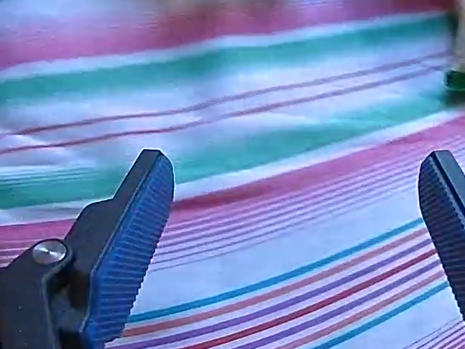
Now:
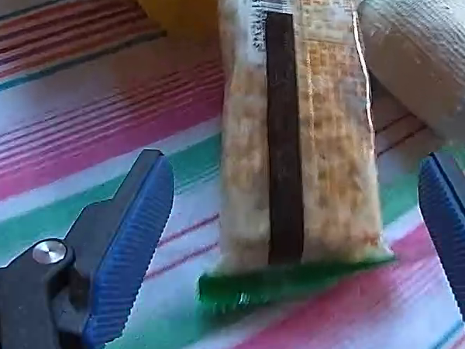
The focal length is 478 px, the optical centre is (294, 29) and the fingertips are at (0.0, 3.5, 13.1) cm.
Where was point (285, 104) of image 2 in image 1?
out of view
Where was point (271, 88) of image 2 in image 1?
out of view
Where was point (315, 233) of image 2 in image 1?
out of view
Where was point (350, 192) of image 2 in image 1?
out of view
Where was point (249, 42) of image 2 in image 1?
out of view
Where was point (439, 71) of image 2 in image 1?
out of view
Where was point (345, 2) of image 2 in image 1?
out of view
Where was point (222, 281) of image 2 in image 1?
[459, 75]
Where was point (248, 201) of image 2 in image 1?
out of view
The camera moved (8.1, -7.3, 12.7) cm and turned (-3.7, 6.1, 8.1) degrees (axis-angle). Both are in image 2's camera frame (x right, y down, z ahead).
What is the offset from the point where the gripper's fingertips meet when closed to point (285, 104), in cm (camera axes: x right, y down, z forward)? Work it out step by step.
In image 1: out of view, so can't triangulate
Depth by eye ≈ 13.9 cm
Right of the camera = (x - centre x) * depth / focal length = (285 - 294) * 13.9 / 478 = -0.3 cm
Down from the camera = (y - centre y) * depth / focal length = (104 - 29) * 13.9 / 478 = 2.2 cm
From the fingertips = (right, down, depth) - fingertips = (-0.3, 2.2, 13.9) - (0.0, 3.5, 13.1) = (-0.3, -1.3, 0.8) cm
Is that point where the fingertips would close? maybe
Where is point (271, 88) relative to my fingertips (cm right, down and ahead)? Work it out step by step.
In image 1: out of view, so can't triangulate
Depth by eye ≈ 13.9 cm
Right of the camera = (x - centre x) * depth / focal length = (271 - 294) * 13.9 / 478 = -0.7 cm
Down from the camera = (y - centre y) * depth / focal length = (88 - 29) * 13.9 / 478 = 1.7 cm
From the fingertips = (right, down, depth) - fingertips = (-0.7, 1.7, 13.9) - (0.0, 3.5, 13.1) = (-0.7, -1.8, 0.8) cm
Is that point where the fingertips would close? maybe
